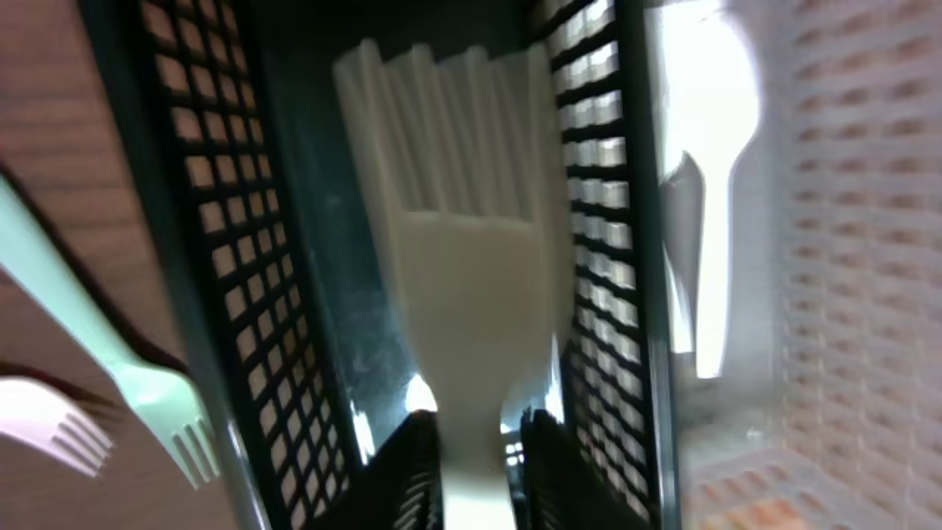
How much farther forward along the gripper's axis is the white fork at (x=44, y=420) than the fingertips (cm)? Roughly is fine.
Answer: About 7 cm along the axis.
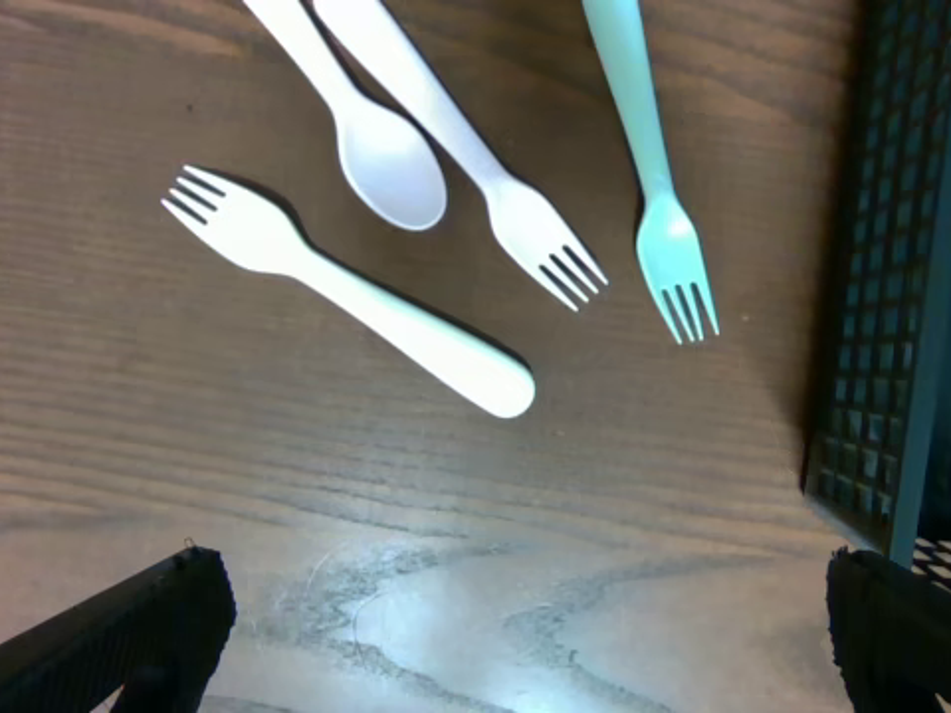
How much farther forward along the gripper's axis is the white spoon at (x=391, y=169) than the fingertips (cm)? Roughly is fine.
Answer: About 18 cm along the axis.
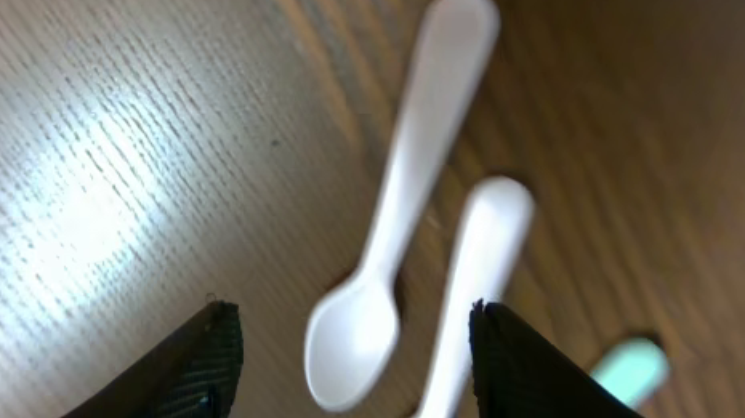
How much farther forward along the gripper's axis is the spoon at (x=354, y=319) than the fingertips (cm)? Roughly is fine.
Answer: About 8 cm along the axis.
